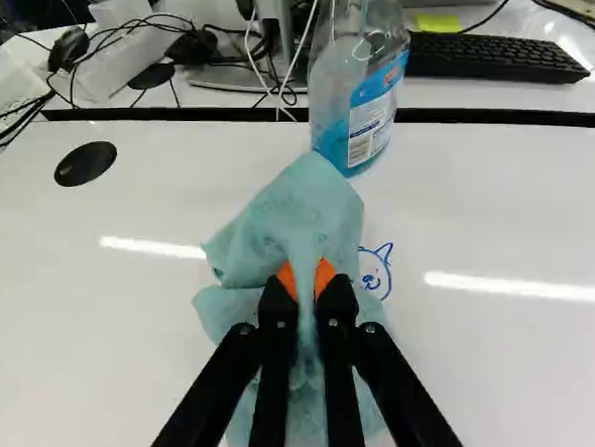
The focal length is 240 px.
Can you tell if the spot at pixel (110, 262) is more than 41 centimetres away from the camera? No.
